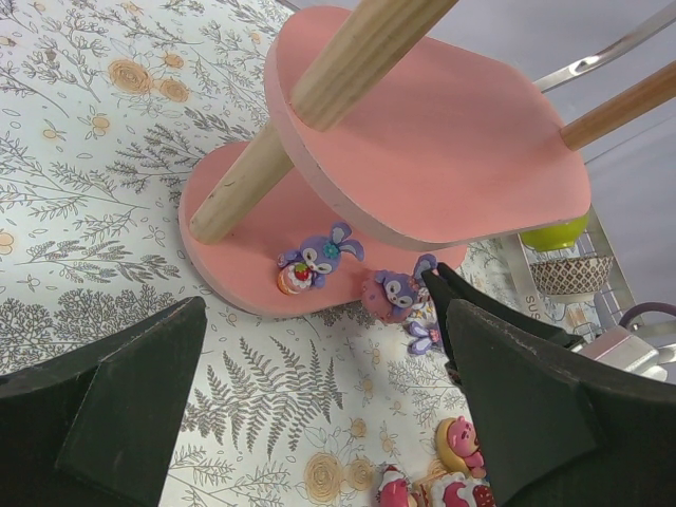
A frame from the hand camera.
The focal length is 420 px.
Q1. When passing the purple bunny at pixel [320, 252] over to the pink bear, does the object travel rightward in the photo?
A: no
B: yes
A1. B: yes

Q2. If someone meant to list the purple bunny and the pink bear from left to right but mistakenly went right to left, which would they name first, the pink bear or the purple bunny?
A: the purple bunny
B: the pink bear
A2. B: the pink bear

